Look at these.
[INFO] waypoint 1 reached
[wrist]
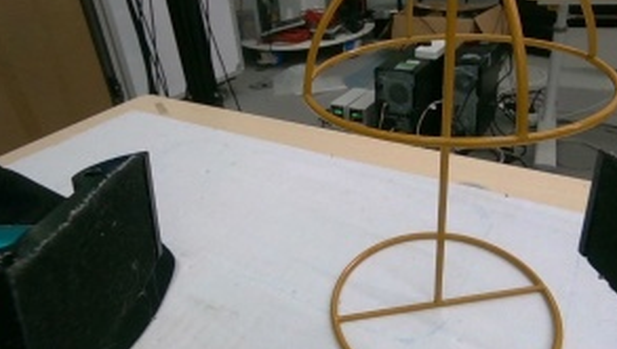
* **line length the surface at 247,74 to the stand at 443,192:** 292.8 centimetres.
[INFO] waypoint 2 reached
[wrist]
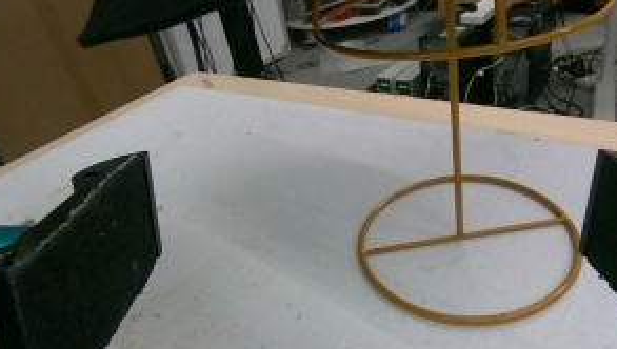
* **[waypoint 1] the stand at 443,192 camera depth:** 28.1 centimetres.
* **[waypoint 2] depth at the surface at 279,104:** 64.6 centimetres.
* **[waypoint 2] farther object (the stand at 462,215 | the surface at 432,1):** The surface at 432,1.
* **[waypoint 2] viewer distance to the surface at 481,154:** 43.4 centimetres.
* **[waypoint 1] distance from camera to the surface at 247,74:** 308.3 centimetres.
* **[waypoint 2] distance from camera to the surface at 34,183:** 59.3 centimetres.
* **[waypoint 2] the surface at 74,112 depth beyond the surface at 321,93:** 135.4 centimetres.
